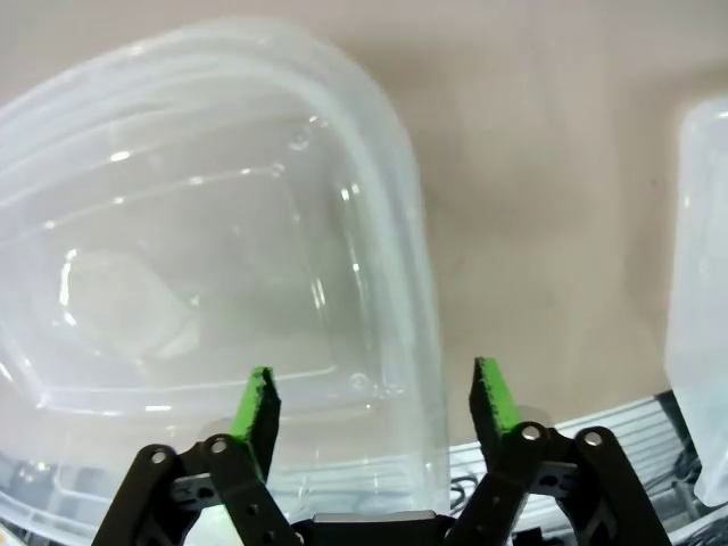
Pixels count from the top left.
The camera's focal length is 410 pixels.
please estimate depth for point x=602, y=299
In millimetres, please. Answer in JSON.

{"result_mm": 196}

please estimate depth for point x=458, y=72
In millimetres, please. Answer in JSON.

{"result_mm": 147}

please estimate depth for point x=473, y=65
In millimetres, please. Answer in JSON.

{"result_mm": 145}

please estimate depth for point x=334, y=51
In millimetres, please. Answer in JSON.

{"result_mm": 145}

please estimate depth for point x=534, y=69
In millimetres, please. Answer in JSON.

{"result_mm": 143}

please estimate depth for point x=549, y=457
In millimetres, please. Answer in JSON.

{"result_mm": 93}

